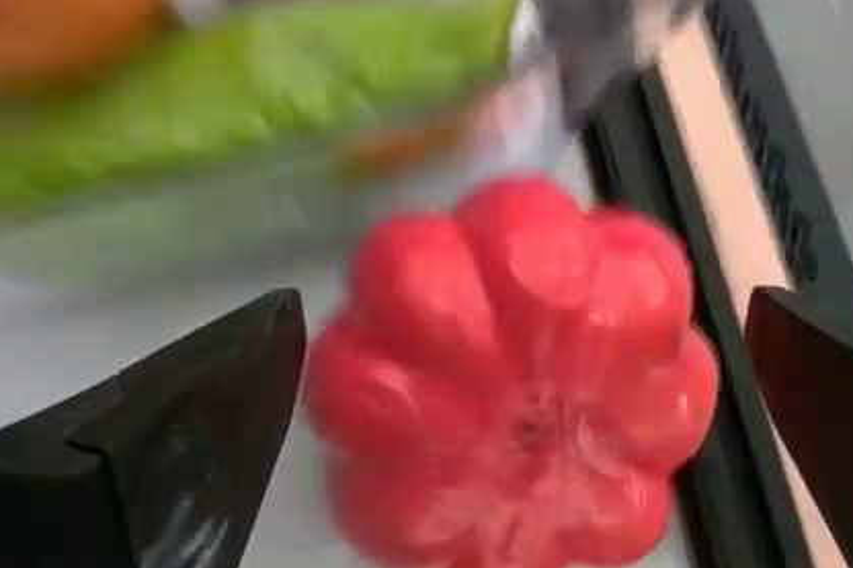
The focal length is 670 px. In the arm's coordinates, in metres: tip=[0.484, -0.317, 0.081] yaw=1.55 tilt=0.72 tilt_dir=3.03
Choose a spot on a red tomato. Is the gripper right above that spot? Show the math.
Red tomato: at (515, 372)
Where the gripper would land: (528, 320)
Offset right in the image ≈ -0.004 m
Offset up in the image ≈ -0.009 m
Image right, in the arm's axes = (cos(yaw), sin(yaw)) = (cos(1.55), sin(1.55)) = (0.021, 1.000)
Image up, in the arm's axes = (-sin(yaw), cos(yaw)) = (-1.000, 0.021)
Move = offset right × image right + offset up × image up = -0.004 × (0.021, 1.000) + (-0.009) × (-1.000, 0.021) = (0.009, -0.004) m
Target = tip + move = (0.484, -0.317) + (0.009, -0.004) = (0.493, -0.321) m
Distance to move = √(0.009² + (-0.004)²) = 0.010 m
Lined up (within 0.02 m)? 0.010 < 0.02, so yes
